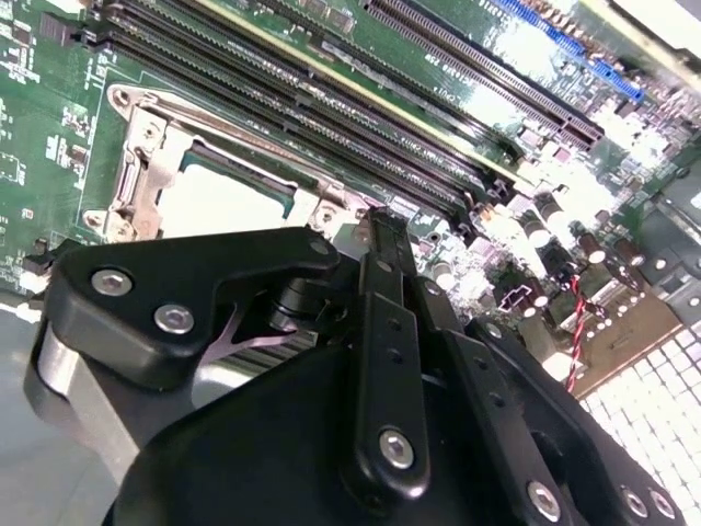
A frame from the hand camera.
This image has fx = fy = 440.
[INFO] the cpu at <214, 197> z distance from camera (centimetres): 16.1
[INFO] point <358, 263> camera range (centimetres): 12.7
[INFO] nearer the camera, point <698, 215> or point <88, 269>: point <88, 269>
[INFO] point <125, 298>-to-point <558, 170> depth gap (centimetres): 8.9
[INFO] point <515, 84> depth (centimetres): 13.4
